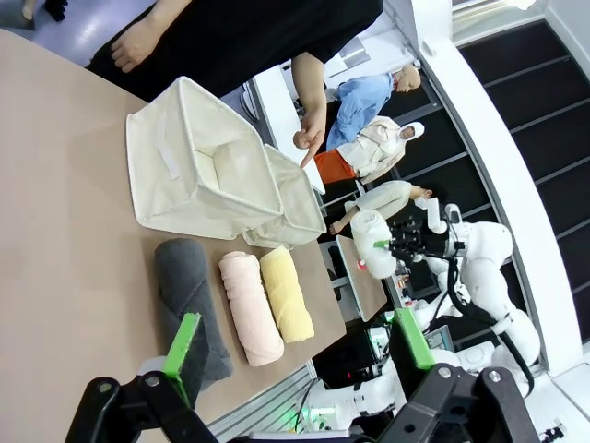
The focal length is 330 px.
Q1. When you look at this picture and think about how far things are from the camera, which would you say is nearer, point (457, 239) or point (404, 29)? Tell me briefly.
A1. Depth-wise, of point (457, 239) and point (404, 29), the nearer is point (457, 239).

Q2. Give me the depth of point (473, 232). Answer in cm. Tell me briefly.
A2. The depth at point (473, 232) is 73.2 cm.

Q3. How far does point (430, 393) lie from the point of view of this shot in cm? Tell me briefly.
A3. Point (430, 393) is at a depth of 8.2 cm.

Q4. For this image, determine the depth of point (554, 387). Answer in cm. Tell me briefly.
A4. The photo places point (554, 387) at a depth of 266.1 cm.

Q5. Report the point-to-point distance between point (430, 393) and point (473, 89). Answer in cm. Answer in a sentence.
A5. A straight line from point (430, 393) to point (473, 89) would be 445.7 cm long.

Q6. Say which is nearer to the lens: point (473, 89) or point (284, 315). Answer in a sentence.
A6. The nearer to the camera, of point (473, 89) and point (284, 315), is point (284, 315).

